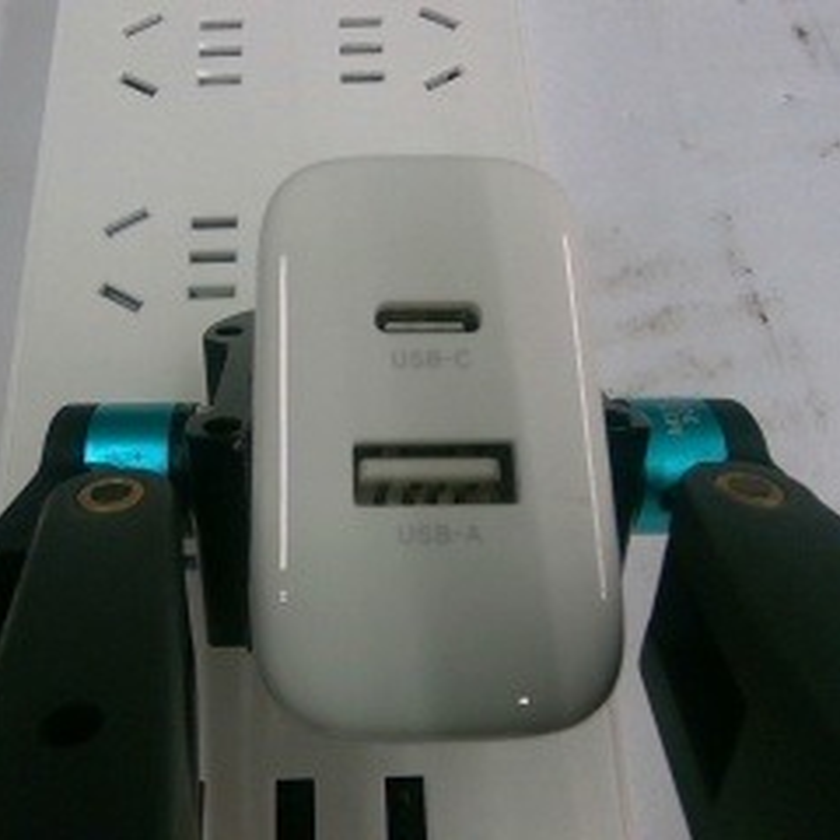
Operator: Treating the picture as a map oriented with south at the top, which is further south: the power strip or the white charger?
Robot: the power strip
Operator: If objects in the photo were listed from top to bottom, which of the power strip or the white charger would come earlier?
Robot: the power strip
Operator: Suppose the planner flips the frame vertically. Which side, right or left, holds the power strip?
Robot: left
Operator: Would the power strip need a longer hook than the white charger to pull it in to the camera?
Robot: yes
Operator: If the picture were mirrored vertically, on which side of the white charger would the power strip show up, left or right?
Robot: left
